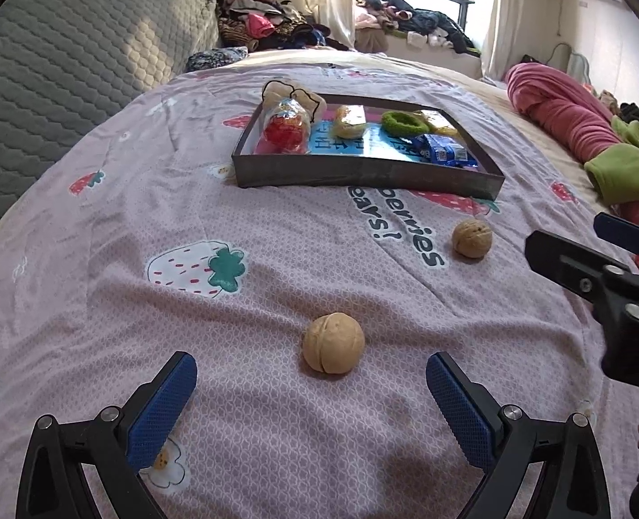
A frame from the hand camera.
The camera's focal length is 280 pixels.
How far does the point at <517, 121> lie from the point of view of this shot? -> Approx. 591mm
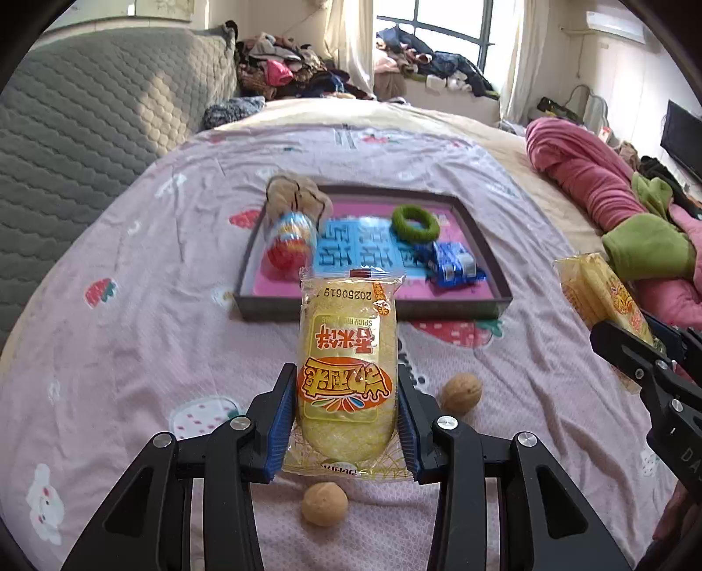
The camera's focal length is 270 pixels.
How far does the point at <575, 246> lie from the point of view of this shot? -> Approx. 418mm
